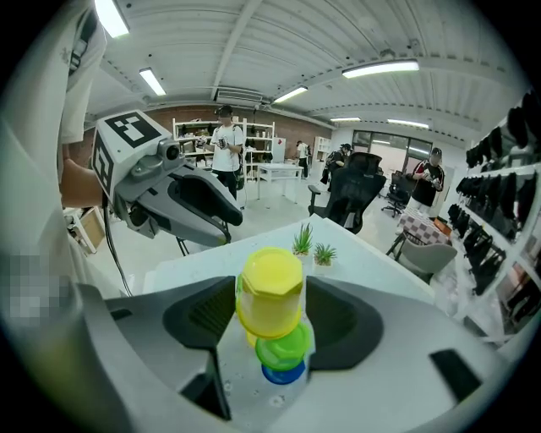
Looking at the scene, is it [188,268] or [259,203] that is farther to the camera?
[259,203]

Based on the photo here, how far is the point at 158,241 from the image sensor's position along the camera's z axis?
1486 millimetres

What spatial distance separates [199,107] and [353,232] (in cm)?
491.4

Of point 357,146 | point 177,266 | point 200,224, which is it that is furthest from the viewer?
point 357,146

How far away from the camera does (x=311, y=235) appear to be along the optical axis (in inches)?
20.38

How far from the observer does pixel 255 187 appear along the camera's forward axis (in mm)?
3698

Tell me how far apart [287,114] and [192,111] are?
323.2 centimetres

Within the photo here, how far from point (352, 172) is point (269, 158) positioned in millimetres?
3679

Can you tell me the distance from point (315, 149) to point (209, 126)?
4.347 m

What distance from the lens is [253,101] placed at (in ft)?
10.171

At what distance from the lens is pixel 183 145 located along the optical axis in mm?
2891

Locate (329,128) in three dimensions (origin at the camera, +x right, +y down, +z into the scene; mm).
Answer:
(2769, -4067, 4996)

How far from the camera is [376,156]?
0.743 m

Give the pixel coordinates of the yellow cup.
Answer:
(269, 291)

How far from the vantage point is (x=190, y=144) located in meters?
2.910

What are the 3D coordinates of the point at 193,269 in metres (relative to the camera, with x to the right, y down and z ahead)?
(-0.232, 0.167, 0.337)

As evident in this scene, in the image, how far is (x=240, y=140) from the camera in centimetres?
142.4
